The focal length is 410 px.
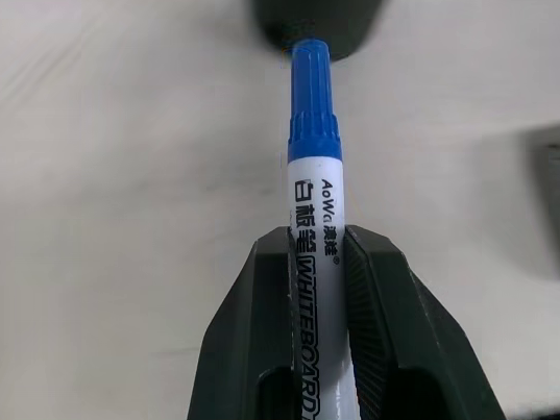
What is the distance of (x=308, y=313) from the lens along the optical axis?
3.43 inches

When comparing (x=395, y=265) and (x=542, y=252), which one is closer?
(x=395, y=265)

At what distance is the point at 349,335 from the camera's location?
85 millimetres

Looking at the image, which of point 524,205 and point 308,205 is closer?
point 308,205

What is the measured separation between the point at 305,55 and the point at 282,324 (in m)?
0.076

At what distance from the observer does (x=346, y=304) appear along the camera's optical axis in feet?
0.291

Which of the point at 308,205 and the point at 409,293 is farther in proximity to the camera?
the point at 308,205

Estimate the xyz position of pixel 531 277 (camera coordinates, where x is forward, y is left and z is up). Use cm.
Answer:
(16.9, -10.4, -2.8)

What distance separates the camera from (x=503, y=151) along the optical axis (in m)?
0.182

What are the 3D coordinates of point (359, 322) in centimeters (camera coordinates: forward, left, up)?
(7.6, -1.5, -2.1)

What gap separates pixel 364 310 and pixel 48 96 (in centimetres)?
18.2

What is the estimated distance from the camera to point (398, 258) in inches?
2.99

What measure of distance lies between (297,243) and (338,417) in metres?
0.037

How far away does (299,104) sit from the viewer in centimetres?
10.6

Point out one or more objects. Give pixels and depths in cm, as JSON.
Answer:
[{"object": "blue-capped marker", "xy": [313, 118], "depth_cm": 10.3}]

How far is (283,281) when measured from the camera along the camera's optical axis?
7.2 cm

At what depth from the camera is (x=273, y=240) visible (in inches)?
3.60

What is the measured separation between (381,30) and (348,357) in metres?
0.165
